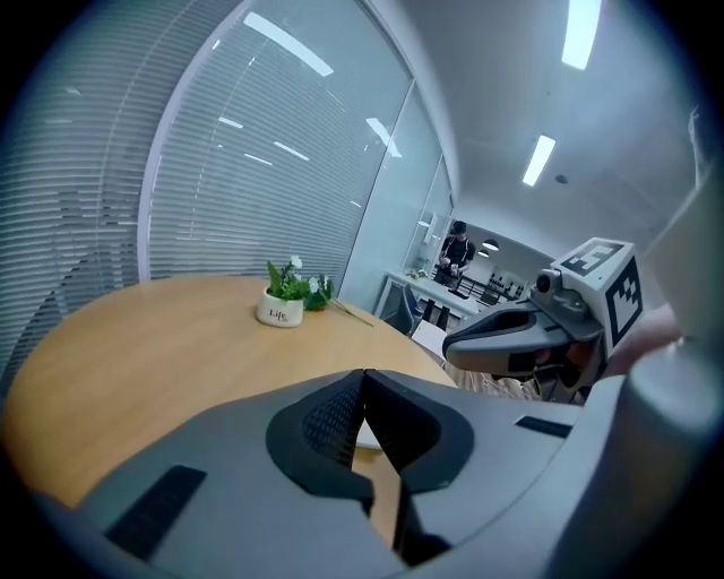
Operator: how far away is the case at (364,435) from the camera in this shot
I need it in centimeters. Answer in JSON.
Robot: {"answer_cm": 22.9}
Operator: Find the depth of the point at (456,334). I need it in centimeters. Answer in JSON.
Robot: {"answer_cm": 15.8}
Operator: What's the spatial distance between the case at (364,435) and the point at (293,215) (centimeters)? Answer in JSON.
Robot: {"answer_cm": 88.3}
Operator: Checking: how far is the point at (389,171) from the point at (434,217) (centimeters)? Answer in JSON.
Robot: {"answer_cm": 165.1}
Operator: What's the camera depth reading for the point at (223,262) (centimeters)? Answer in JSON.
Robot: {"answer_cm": 59.2}
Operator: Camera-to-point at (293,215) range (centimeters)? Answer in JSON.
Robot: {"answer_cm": 77.0}
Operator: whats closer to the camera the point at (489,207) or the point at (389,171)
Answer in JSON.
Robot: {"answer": "point at (389,171)"}
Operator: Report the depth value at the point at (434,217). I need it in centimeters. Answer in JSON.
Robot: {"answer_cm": 253.1}
